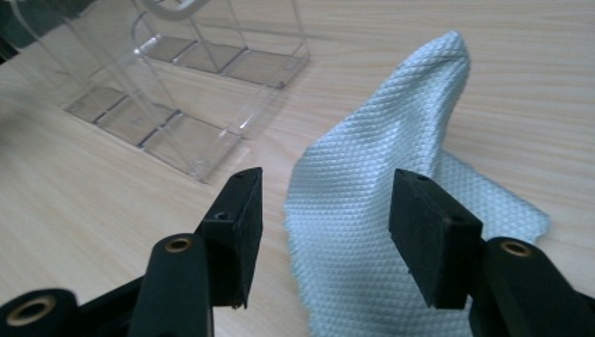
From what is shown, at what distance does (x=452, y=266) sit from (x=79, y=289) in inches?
8.38

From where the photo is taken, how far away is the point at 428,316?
0.376 feet

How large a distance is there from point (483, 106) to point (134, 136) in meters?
0.275

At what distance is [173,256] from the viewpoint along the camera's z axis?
0.208ft

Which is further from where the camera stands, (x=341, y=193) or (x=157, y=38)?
(x=157, y=38)

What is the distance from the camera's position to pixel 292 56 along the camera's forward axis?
0.283 m

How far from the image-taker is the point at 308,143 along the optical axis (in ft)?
0.692

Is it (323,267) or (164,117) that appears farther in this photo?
(164,117)

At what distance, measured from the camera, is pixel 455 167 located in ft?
0.517

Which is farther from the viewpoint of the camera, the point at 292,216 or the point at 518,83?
the point at 518,83

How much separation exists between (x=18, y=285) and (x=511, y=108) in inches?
13.22

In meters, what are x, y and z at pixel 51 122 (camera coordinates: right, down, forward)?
(-0.266, -0.049, 0.328)

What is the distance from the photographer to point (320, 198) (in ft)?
0.540

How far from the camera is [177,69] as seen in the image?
325mm

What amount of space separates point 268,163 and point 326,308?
10.4 cm

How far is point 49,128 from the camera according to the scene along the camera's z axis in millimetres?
320

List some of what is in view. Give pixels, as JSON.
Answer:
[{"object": "standing pale blue cloth", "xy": [392, 183]}]

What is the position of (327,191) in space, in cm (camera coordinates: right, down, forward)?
(1.6, 1.2, 16.2)
